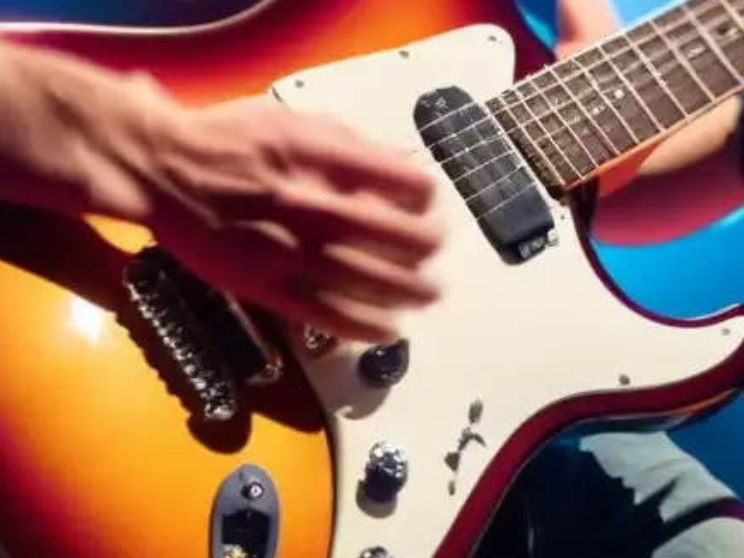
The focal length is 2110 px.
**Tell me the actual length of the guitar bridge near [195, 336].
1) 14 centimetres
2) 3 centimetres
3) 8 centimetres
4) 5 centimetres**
3

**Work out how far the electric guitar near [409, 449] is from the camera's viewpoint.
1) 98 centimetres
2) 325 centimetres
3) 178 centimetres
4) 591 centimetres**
1

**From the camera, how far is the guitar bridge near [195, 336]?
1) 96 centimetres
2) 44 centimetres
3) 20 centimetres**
1

